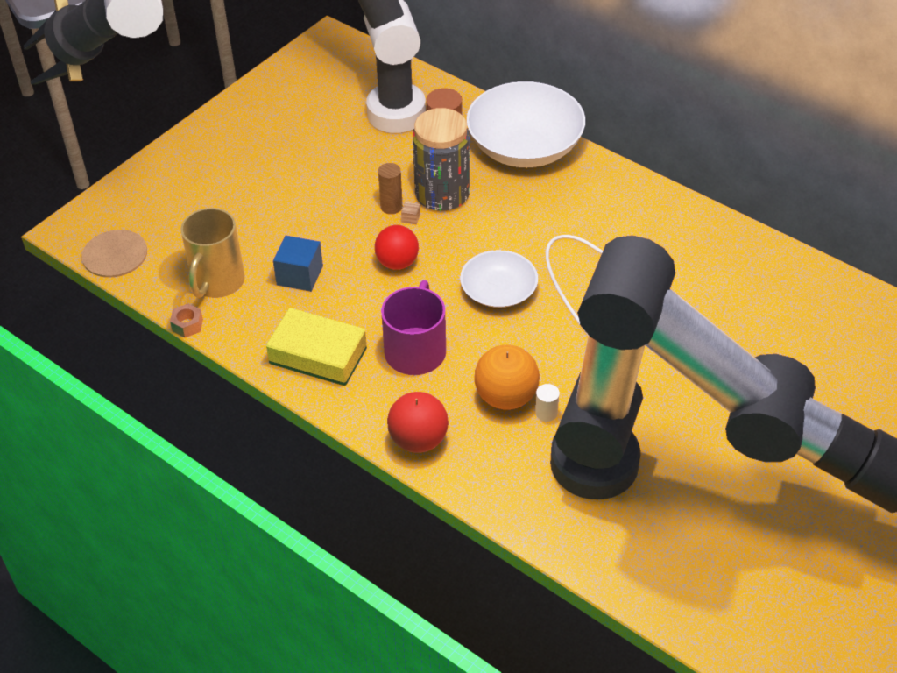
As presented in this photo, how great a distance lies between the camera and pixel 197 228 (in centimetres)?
189.7

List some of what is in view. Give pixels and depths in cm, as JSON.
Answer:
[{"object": "cylinder", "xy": [547, 402], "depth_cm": 173.1}]

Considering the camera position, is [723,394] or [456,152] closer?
[723,394]

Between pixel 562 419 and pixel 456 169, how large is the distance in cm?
49.4

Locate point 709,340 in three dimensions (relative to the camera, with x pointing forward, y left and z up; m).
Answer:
(1.480, -0.278, -0.004)

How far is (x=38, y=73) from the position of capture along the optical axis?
11.079 feet

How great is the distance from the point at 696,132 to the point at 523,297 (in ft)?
1.615

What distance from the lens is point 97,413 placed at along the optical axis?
157.8 cm

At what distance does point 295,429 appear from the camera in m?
2.642

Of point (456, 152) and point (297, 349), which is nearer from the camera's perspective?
point (297, 349)

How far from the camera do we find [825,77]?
6.421ft

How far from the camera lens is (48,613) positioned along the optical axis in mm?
2368

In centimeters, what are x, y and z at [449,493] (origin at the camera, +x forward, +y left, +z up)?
(168.9, -0.2, -19.2)

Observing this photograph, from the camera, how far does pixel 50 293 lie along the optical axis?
9.476 feet

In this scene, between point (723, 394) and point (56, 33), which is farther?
point (56, 33)

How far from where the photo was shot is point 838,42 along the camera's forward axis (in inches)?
75.07

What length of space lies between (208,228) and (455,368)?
0.399 m

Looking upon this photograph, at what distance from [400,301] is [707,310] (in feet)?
1.375
